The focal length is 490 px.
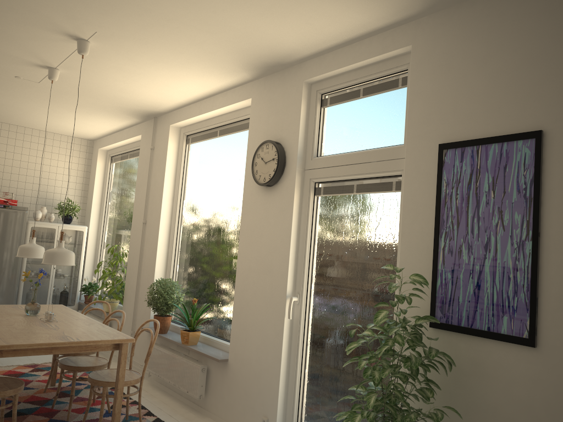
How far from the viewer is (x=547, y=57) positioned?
2.31 meters

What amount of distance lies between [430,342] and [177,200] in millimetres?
3491

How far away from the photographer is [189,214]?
205 inches

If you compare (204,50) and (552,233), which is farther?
(204,50)

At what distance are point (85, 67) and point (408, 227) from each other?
3.13 m

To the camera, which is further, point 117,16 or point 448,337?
point 117,16

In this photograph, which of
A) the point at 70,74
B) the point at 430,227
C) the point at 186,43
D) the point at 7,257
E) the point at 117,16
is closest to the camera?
the point at 430,227

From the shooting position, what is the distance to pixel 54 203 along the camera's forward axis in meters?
7.06

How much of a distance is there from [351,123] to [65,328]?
101 inches

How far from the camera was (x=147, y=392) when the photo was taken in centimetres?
470

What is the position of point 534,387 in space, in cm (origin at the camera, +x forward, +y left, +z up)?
(218, -113, -80)

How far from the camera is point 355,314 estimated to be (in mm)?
3185

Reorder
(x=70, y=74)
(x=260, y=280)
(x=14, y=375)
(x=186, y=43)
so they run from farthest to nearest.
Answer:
(x=14, y=375) > (x=70, y=74) > (x=260, y=280) > (x=186, y=43)

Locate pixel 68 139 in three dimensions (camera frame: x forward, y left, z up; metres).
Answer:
(7.20, 3.14, 1.01)

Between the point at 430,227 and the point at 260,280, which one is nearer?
the point at 430,227

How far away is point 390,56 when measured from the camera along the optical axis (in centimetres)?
314

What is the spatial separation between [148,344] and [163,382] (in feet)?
1.68

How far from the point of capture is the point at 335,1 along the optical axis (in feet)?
9.21

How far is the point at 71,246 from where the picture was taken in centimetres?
676

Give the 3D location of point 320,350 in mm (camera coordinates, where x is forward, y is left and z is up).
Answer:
(3391, -273, -998)

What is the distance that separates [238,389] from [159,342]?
1.46 metres

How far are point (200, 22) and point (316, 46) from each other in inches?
32.1

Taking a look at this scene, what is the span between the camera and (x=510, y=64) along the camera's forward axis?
245 centimetres
